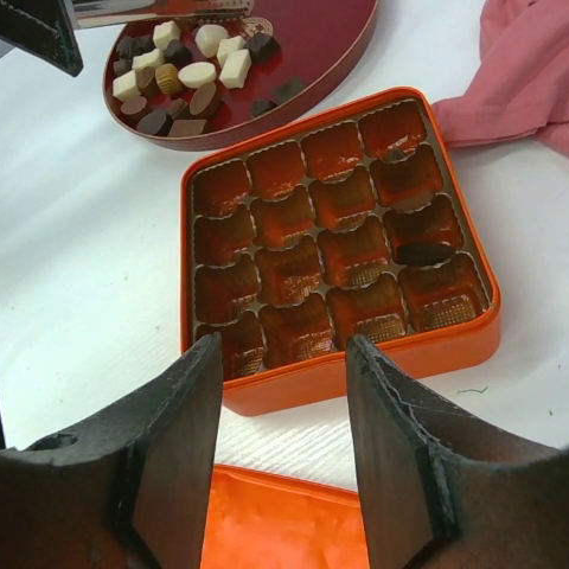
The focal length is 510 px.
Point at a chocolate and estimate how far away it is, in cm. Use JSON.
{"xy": [155, 123], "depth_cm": 48.2}
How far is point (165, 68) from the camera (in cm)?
50.8
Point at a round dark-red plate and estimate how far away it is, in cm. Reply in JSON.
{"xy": [320, 29], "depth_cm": 48.8}
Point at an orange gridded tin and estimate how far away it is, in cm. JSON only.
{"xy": [317, 204], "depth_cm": 35.7}
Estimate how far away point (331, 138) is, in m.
0.365
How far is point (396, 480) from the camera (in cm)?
7.5
